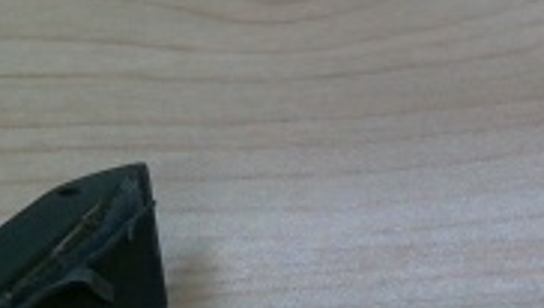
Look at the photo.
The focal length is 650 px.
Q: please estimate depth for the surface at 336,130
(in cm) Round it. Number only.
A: 14
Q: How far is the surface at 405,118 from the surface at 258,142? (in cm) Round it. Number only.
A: 3
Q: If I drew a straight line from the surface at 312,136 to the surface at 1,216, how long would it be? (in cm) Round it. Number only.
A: 7
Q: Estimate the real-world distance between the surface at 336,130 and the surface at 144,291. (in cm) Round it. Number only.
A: 6
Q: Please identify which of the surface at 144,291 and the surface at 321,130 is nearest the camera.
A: surface at 144,291
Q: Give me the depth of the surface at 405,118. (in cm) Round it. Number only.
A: 14
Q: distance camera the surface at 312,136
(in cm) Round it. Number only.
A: 14
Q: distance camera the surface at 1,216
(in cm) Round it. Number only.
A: 15
